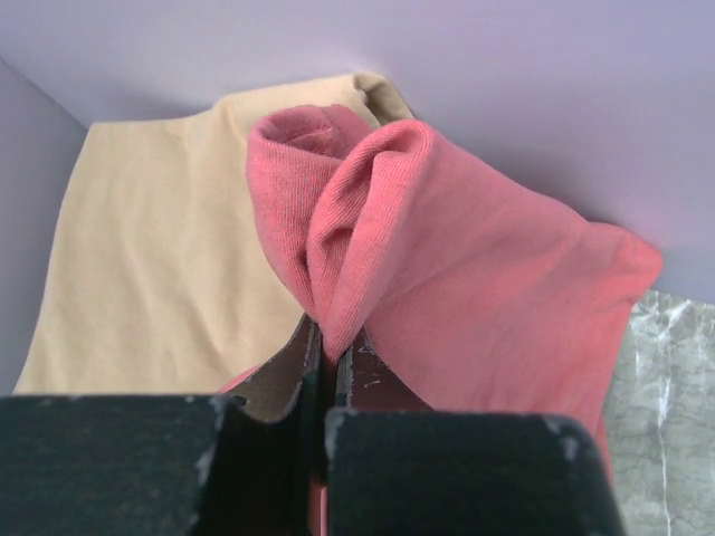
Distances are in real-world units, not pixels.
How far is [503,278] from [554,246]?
0.035 metres

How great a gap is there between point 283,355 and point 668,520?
0.303m

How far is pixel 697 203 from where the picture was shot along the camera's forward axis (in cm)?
20.4

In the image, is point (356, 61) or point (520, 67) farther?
point (356, 61)

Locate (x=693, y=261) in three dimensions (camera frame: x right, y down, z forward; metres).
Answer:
(0.199, -0.005, 0.255)

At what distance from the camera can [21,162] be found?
1.134ft

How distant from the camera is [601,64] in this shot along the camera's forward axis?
0.149m

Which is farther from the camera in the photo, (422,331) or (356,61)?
(356,61)

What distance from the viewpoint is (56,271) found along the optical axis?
262 mm

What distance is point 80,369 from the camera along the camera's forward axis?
0.240m

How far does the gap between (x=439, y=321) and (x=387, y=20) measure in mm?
117

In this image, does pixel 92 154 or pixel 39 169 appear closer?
pixel 92 154

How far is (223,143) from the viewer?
25.9 cm

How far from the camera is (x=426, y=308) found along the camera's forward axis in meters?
0.168

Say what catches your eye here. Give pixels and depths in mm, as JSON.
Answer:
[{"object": "salmon-red t-shirt", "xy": [469, 290], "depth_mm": 181}, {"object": "flat tan shirt", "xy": [158, 269], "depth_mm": 254}]

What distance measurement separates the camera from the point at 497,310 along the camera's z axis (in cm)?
19.8

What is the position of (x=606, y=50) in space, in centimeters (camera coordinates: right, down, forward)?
(8.3, -7.3, 14.4)

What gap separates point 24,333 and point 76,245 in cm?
18.3
